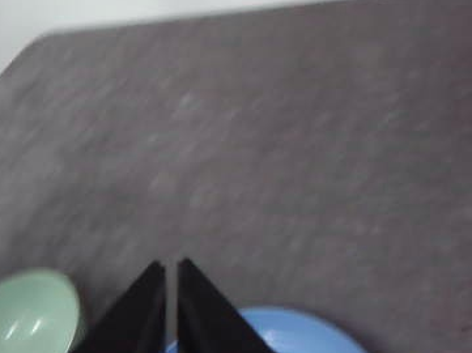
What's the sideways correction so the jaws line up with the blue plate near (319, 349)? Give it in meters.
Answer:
Right by 0.110 meters
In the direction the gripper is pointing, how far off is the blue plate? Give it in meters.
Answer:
0.242 meters
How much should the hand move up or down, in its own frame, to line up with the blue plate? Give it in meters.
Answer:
Down by 0.227 meters
